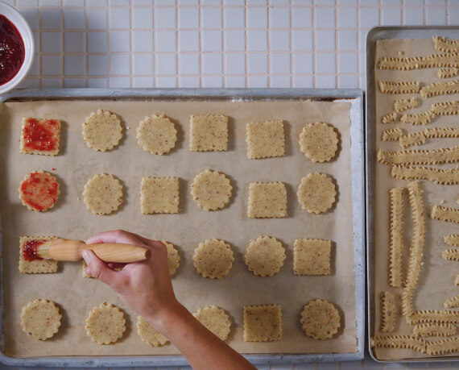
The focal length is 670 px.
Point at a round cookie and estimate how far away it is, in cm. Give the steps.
Location: (211, 190)
Opposite edges: (192, 182), (229, 197)
Size in pixels = √((229 − 192)² + (197 − 182)²) = 40 px
Physical size ≈ 5.0 cm
Distance from the camera = focal length × physical size ÷ size in pixels = 670 × 5.0 ÷ 40 = 83.8 cm
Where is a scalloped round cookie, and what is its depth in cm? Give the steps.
Location: (102, 130)
Opposite edges: (98, 151), (105, 110)
Size in pixels = √((105 − 98)² + (151 − 110)²) = 42 px
Physical size ≈ 5.3 cm
Distance from the camera = focal length × physical size ÷ size in pixels = 670 × 5.3 ÷ 42 = 84.5 cm
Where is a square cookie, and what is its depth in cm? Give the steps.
Location: (40, 136)
Opposite edges: (21, 135), (59, 137)
Size in pixels = √((59 − 21)² + (137 − 135)²) = 38 px
Physical size ≈ 4.8 cm
Distance from the camera = focal length × physical size ÷ size in pixels = 670 × 4.8 ÷ 38 = 84.6 cm
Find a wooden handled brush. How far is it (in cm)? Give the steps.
Location: (79, 247)
Opposite edges: (22, 248), (150, 253)
Size in pixels = √((150 − 22)² + (253 − 248)²) = 128 px
Physical size ≈ 14.8 cm
Distance from the camera = focal length × physical size ÷ size in pixels = 670 × 14.8 ÷ 128 = 77.5 cm
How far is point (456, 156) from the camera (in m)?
0.86
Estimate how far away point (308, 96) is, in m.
0.85
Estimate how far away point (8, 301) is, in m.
0.85
